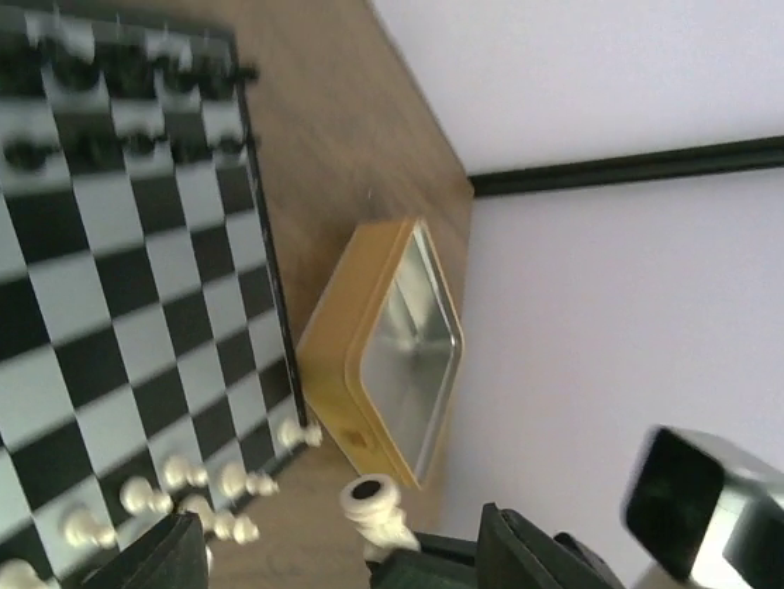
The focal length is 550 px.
Operator: How far away from the fingertips is the small white pawn near (x=141, y=499)? Reply in plain English.
Robot: The small white pawn near (x=141, y=499) is 7.9 inches away.
Operator: Tell me how much farther the gripper must advance to line up with the board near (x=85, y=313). Reply in plain English.
Robot: I'd say 6.2 inches.
Operator: Does reaching the board mean moving the hand left or right? Reply in plain English.
Robot: Going by the photo, left.
